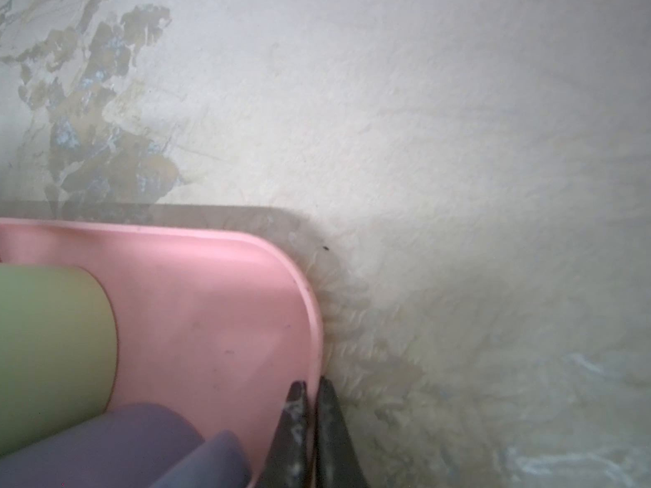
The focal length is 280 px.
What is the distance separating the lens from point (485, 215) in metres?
0.093

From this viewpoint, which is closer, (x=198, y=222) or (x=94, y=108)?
(x=198, y=222)

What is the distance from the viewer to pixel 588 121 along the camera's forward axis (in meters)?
0.089

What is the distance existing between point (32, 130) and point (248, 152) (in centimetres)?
16.0

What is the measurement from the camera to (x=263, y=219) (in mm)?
114

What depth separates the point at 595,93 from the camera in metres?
0.089

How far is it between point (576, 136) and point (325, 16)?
10.0cm

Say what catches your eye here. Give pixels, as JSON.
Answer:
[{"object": "green mug", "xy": [2, 333]}, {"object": "purple mug", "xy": [88, 450]}]

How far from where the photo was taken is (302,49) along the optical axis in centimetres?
11.8

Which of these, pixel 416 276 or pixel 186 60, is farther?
pixel 186 60

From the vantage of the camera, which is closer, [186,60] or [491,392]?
[491,392]

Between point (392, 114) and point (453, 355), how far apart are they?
0.080 metres

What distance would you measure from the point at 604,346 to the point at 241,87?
6.07 inches

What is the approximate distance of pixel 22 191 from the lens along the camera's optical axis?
160 mm

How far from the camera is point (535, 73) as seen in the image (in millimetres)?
94

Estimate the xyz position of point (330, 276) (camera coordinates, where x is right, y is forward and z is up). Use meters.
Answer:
(0.001, 0.104, -0.011)

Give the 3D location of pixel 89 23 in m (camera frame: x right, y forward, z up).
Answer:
(-0.143, 0.161, 0.126)

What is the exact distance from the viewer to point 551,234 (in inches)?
3.47
